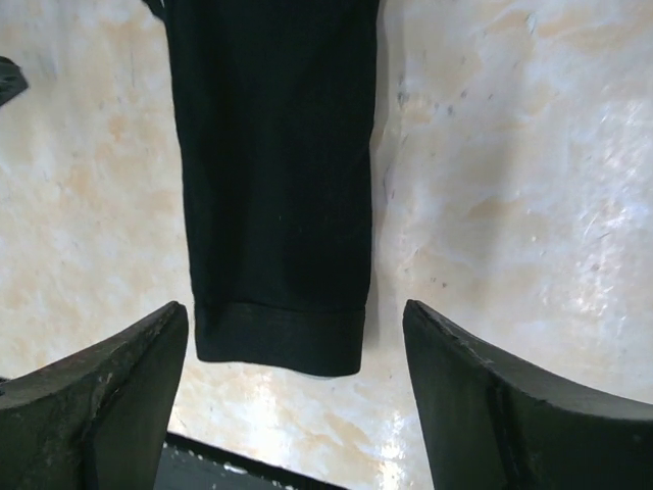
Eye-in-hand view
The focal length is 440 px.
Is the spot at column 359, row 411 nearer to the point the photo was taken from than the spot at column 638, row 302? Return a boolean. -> False
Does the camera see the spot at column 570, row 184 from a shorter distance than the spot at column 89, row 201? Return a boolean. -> True
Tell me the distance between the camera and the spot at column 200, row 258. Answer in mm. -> 203
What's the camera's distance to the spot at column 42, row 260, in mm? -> 299
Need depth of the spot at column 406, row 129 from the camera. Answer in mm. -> 188
